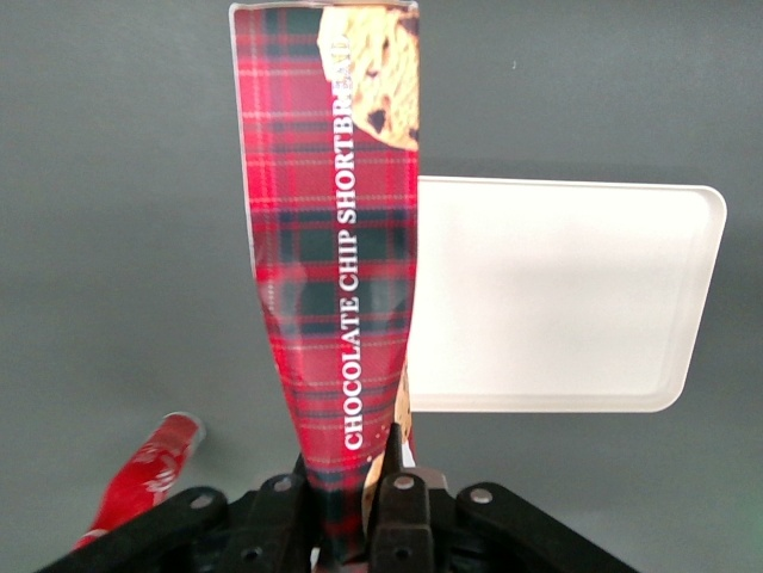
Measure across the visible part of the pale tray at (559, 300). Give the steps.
Actual span: about 27.5 cm
Opposite edges: (562, 412), (571, 182)
Span in pixels = sqrt((571 - 562)^2 + (412 - 182)^2) = 230 px
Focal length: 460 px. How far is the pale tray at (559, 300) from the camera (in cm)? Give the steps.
Distance from the camera = focal length * actual span / span in pixels = 460 * 27.5 / 230 = 55.0 cm
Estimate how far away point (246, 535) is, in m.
0.09
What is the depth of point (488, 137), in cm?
47.0
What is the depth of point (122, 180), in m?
0.47
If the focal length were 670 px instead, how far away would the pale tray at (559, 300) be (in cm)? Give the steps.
Distance from the camera = focal length * actual span / span in pixels = 670 * 27.5 / 230 = 80.1 cm
